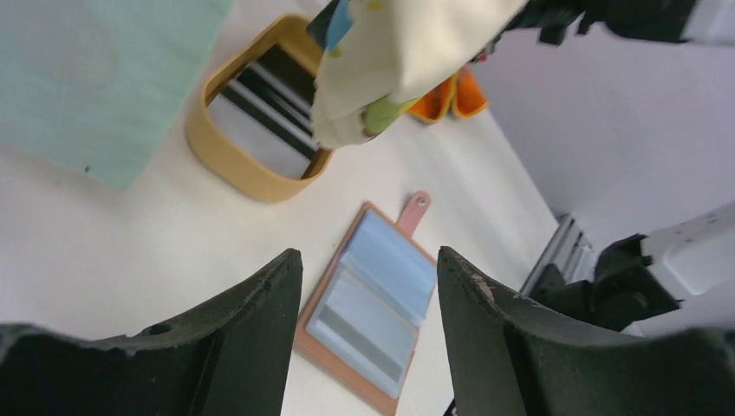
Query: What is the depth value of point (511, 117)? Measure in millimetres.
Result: 730 millimetres
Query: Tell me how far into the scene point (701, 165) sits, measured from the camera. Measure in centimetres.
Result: 59 centimetres
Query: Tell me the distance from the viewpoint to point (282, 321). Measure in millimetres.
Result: 114 millimetres
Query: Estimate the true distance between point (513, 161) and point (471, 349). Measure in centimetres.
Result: 61 centimetres
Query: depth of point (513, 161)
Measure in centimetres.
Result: 65 centimetres
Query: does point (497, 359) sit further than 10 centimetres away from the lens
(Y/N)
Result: N
